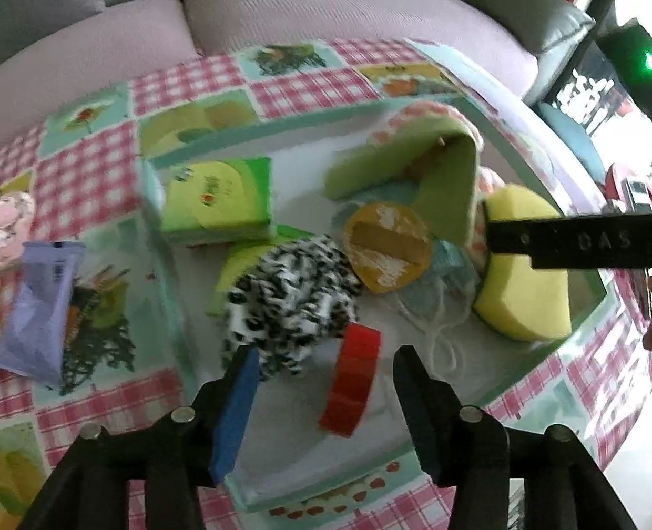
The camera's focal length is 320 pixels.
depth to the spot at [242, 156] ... 9 inches
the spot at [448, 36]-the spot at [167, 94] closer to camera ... The spot at [167, 94]
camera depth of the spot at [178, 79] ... 11 inches
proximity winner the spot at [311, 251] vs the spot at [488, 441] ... The spot at [488, 441]
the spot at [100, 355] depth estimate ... 6 inches
